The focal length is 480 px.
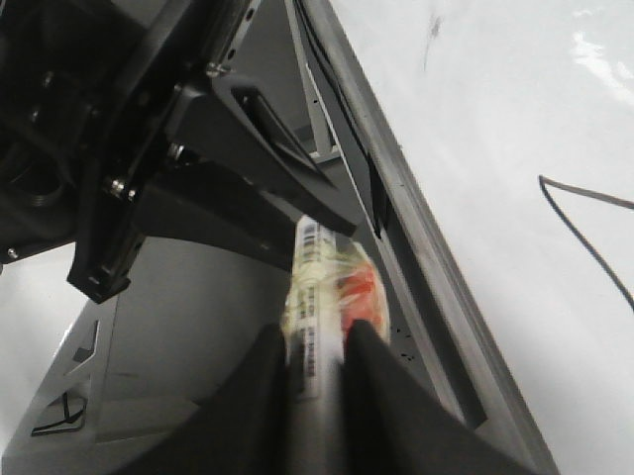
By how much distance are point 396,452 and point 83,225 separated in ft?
0.510

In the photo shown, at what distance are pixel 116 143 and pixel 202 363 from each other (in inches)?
43.81

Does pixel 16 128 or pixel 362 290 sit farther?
pixel 16 128

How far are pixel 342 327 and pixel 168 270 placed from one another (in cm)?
129.0

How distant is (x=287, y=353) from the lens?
0.101m

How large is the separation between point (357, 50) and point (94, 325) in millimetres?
347

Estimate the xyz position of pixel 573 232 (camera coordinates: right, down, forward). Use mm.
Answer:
(108, 2, 209)

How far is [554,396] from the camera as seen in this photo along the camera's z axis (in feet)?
0.681

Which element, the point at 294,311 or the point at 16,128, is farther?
the point at 16,128

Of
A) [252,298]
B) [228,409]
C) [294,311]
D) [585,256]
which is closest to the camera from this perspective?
[228,409]

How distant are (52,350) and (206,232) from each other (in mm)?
351

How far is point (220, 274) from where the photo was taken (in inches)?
51.26

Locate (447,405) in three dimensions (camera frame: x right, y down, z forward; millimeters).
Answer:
(70, 99, 271)

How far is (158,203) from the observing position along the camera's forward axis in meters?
0.173

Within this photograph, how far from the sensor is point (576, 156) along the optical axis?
0.211 m

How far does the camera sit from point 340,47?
0.357 meters

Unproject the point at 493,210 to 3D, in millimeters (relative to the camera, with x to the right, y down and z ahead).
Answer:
(86, -8, 241)

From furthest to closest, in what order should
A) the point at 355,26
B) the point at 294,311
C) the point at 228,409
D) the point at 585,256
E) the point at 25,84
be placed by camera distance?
the point at 355,26 → the point at 585,256 → the point at 25,84 → the point at 294,311 → the point at 228,409

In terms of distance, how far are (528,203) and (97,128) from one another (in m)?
0.183

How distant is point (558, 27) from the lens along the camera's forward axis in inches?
8.80

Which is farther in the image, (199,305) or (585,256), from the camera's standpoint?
(199,305)

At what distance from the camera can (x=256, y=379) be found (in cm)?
8.6

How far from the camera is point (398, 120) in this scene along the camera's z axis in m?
0.302
